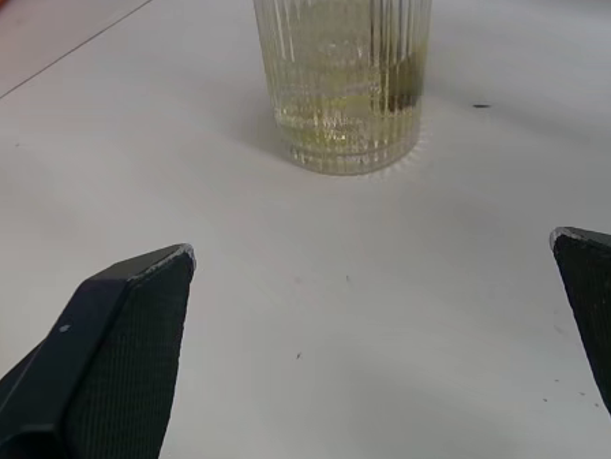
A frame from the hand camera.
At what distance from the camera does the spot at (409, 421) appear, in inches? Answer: Depth: 6.4 inches.
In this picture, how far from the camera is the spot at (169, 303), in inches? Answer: I'd estimate 3.6 inches.
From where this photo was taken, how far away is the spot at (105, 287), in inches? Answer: 3.0 inches, roughly.
